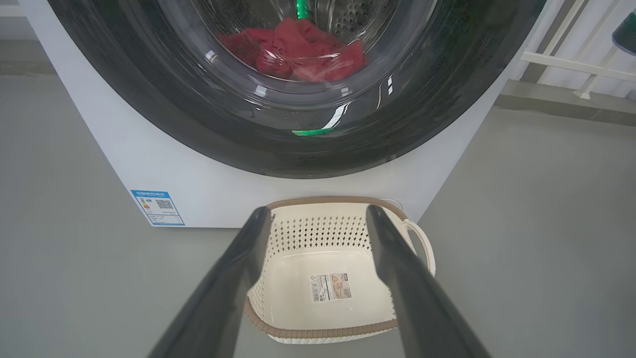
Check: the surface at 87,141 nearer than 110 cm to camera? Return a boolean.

true

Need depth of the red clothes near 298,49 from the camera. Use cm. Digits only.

35.9

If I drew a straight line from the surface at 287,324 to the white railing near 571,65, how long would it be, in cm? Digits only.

182.7

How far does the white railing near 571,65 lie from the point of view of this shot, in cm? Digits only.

119.2

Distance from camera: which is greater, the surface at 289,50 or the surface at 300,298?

surface at 300,298

